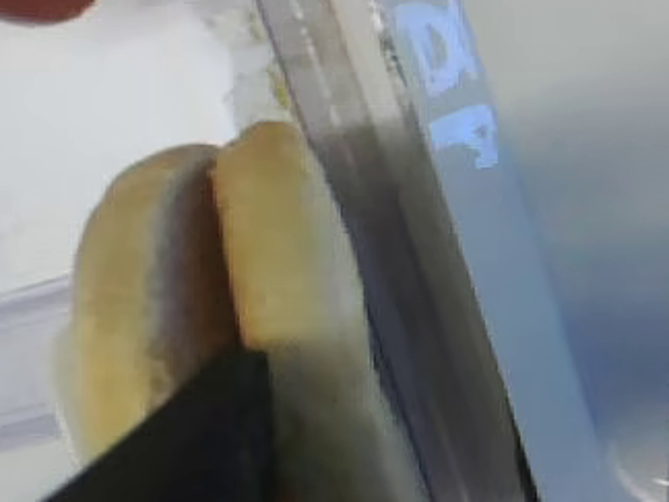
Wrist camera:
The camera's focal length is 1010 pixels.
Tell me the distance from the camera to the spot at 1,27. Somewhere near 0.233 m.
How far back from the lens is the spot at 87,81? 0.230 m.
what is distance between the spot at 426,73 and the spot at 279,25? About 0.036 m, straight-line.
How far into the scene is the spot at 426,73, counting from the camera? Approximately 0.192 m.
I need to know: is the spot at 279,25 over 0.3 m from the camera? no
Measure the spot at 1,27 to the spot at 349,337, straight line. Close to 0.137 m.
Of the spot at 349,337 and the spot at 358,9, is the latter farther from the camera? yes
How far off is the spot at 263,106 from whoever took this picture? About 0.217 m.
